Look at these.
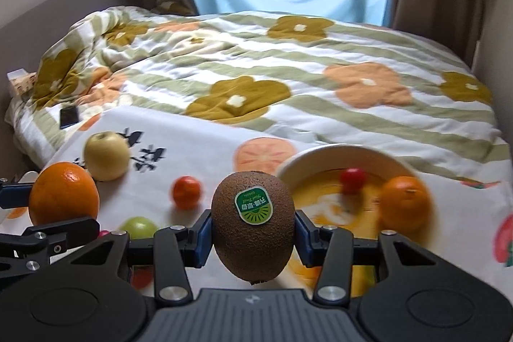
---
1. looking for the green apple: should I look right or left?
Left.
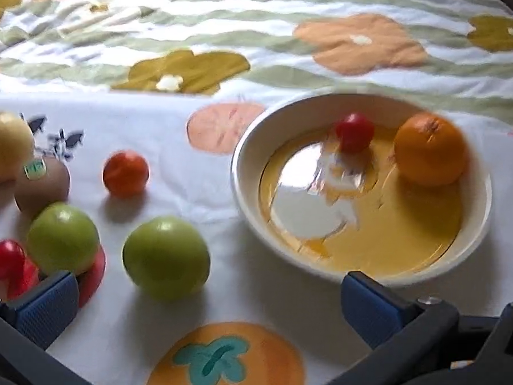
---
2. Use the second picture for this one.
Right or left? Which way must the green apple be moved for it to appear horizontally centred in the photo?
Right.
